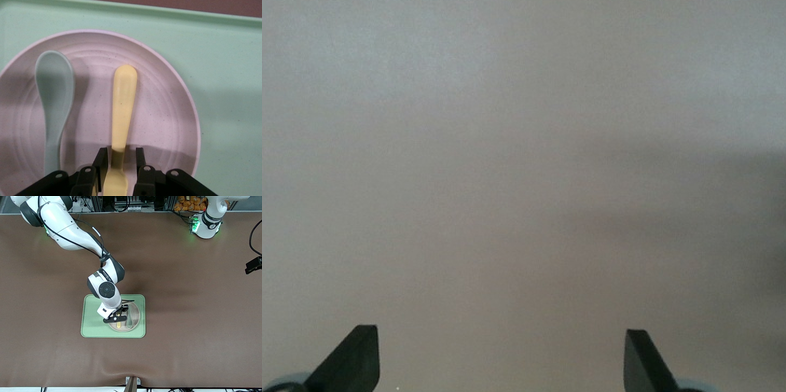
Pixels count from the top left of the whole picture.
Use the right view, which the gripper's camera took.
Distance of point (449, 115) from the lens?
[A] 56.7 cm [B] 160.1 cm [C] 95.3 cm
[A]
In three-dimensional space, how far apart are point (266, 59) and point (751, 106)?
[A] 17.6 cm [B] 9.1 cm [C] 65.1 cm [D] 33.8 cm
[C]
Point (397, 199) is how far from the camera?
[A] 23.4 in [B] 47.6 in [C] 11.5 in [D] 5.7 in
[A]
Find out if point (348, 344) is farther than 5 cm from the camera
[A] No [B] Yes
[B]
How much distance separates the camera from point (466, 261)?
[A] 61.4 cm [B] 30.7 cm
[A]
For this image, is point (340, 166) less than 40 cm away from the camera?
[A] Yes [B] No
[B]
